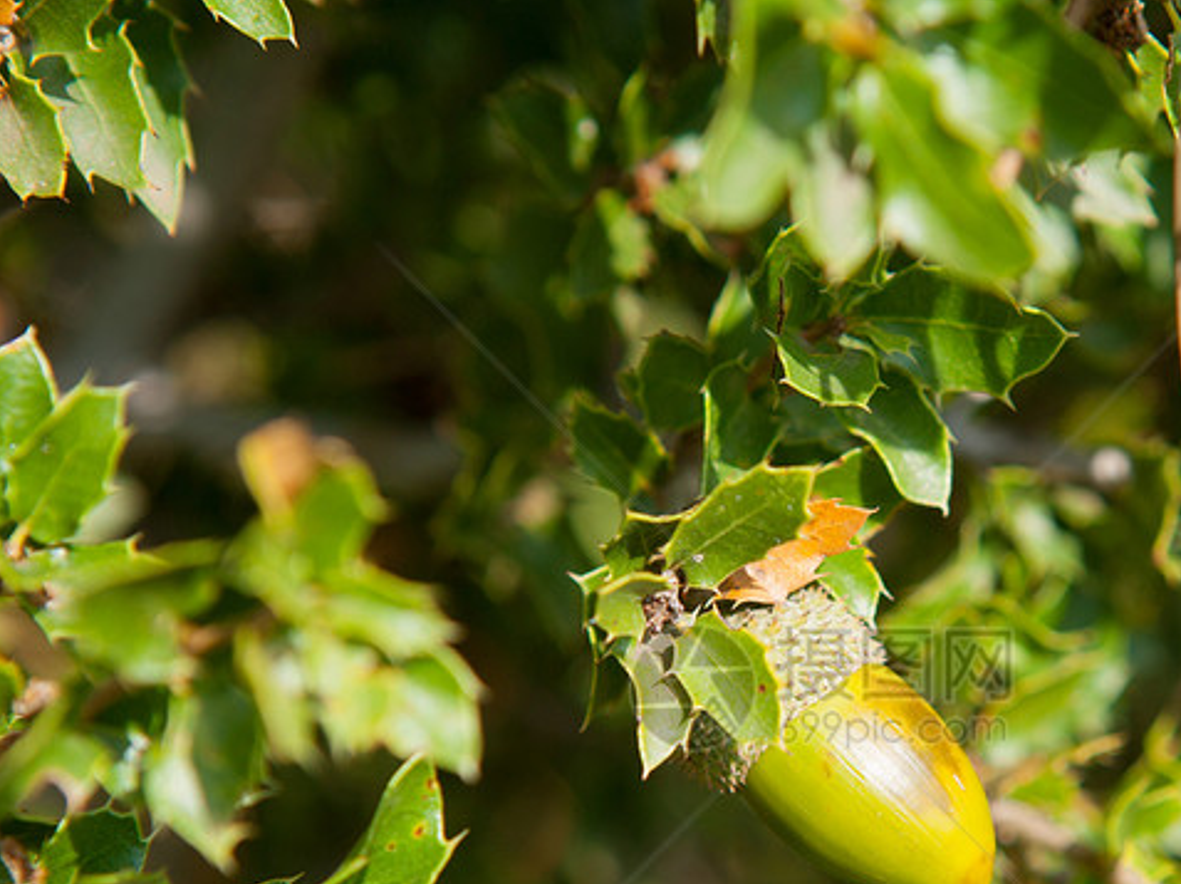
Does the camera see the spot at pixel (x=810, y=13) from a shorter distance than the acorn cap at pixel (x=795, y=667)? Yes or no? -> Yes.
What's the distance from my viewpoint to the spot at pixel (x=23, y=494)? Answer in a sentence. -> The spot at pixel (x=23, y=494) lies at roughly 12.7 centimeters from the camera.
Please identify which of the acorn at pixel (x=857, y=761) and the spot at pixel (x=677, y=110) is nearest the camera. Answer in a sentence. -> Depth-wise, of the acorn at pixel (x=857, y=761) and the spot at pixel (x=677, y=110), the nearer is the acorn at pixel (x=857, y=761).
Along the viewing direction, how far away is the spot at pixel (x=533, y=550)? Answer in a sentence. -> Relative to the camera, the spot at pixel (x=533, y=550) sits at a depth of 17.5 centimeters.
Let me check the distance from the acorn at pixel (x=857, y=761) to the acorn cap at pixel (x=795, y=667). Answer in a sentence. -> The estimated distance from the acorn cap at pixel (x=795, y=667) to the acorn at pixel (x=857, y=761) is 0.9 centimeters.
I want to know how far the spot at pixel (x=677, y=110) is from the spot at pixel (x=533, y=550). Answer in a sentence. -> Taking depth into account, the spot at pixel (x=677, y=110) and the spot at pixel (x=533, y=550) are 4.2 centimeters apart.
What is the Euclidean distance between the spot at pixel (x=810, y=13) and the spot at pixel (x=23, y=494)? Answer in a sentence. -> The real-world distance between the spot at pixel (x=810, y=13) and the spot at pixel (x=23, y=494) is approximately 6.4 centimeters.
